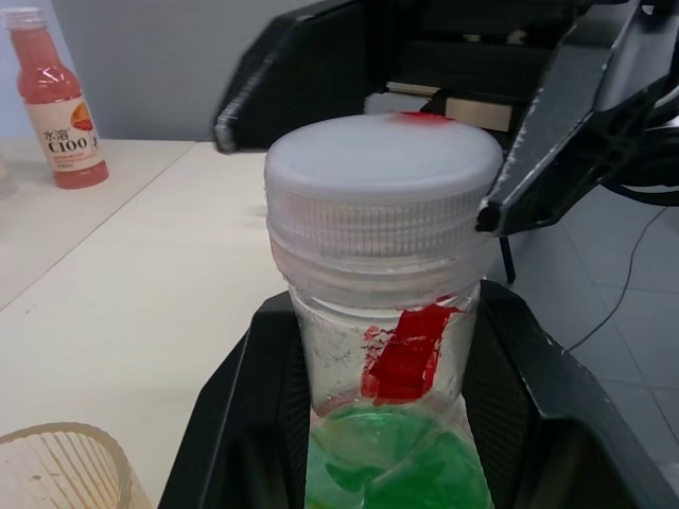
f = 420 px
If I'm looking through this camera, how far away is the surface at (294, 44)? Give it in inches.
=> 3.3 in
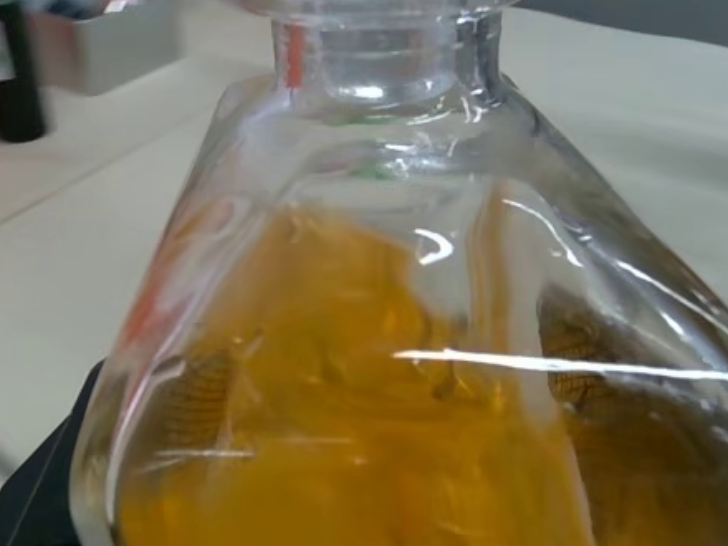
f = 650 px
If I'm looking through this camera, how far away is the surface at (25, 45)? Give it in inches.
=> 14.5 in
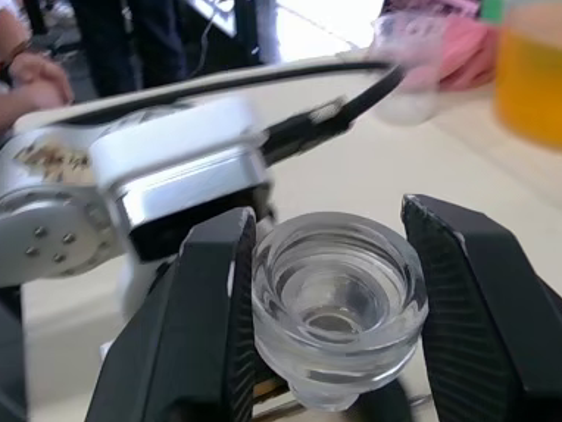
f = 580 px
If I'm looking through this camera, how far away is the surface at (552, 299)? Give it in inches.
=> 2.6 in
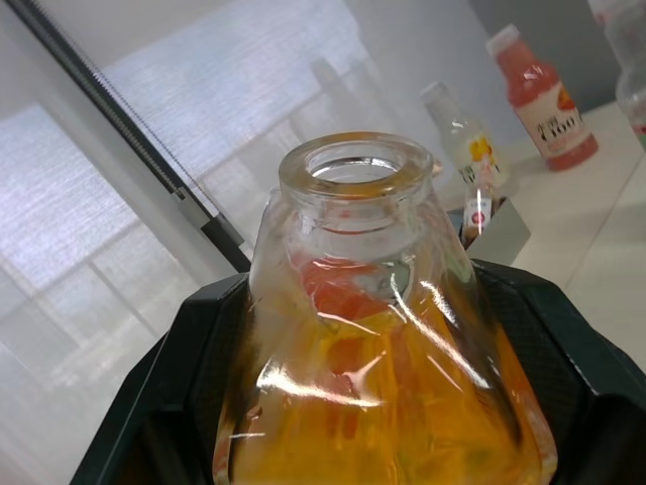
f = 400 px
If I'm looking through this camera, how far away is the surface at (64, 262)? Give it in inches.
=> 24.6 in
